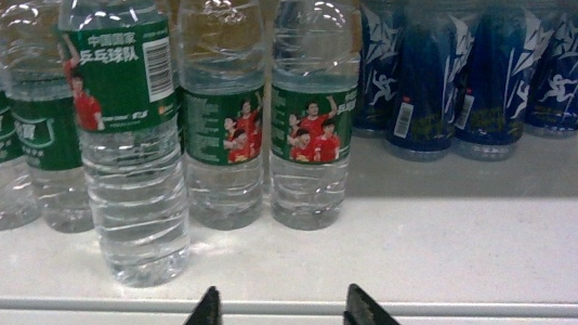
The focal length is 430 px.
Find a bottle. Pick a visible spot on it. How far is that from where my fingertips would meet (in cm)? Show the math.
Where the fingertips would meet: pixel (277, 302), depth ≈ 10.1 cm
Bottle: pixel (113, 24), depth ≈ 21.1 cm
Forward = object depth − fingertip depth = 21.1 − 10.1 = 11.0 cm
Right of the fingertips ≈ -7.1 cm
Down from the fingertips ≈ -11.2 cm
Distance = √(forward² + right² + down²) = √(11.0² + (-7.1)² + (-11.2)²) = 17.2 cm
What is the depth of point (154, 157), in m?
0.256
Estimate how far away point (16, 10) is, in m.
0.282
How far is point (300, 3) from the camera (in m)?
0.277
